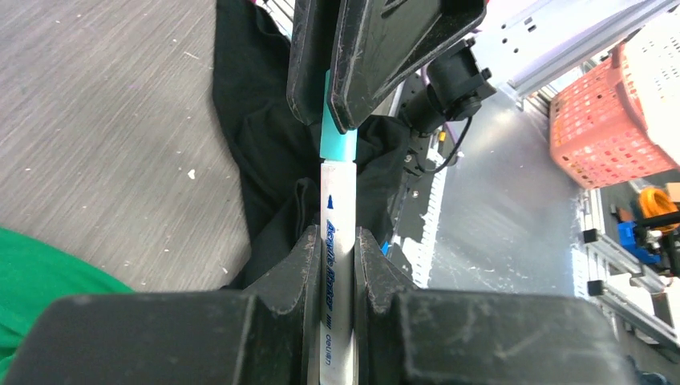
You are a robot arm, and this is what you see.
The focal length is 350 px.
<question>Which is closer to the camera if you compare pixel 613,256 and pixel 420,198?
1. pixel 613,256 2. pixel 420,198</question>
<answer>2. pixel 420,198</answer>
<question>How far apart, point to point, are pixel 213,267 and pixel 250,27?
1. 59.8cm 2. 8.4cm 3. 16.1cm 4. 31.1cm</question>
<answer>4. 31.1cm</answer>
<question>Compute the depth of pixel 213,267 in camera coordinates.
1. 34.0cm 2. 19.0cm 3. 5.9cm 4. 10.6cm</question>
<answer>1. 34.0cm</answer>
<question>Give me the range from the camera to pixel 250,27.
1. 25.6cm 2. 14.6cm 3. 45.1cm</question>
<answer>3. 45.1cm</answer>
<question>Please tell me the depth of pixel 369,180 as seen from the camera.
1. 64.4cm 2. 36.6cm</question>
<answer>2. 36.6cm</answer>
